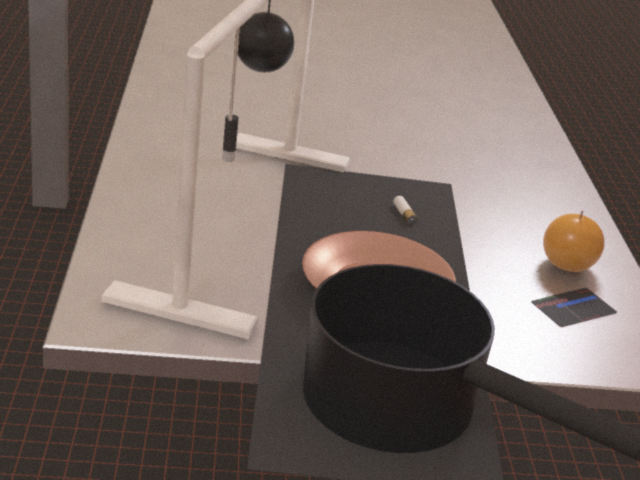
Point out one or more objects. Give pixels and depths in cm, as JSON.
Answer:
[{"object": "card", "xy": [573, 307], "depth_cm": 119.0}, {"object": "ball", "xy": [265, 42], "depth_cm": 113.9}]

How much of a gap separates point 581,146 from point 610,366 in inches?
86.63

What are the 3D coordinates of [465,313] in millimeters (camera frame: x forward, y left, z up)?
(1021, -141, -71)

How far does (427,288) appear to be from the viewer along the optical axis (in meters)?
1.04

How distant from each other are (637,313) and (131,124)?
2.362ft

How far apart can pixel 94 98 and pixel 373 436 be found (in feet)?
7.65

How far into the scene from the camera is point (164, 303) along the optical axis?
108.1 cm

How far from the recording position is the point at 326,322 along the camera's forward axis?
1030 millimetres

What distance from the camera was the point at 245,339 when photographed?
3.492 ft

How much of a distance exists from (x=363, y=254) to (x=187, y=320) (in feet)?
0.80

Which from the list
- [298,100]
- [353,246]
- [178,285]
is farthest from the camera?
[298,100]

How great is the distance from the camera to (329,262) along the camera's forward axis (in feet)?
3.91

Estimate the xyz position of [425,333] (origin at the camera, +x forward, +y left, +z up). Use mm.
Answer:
(1063, -106, -94)

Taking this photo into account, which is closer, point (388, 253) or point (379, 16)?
point (388, 253)

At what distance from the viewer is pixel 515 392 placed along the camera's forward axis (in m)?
0.88

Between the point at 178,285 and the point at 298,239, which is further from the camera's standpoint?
the point at 298,239

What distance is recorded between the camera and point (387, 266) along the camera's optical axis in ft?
3.40

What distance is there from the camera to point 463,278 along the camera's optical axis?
3.986 ft
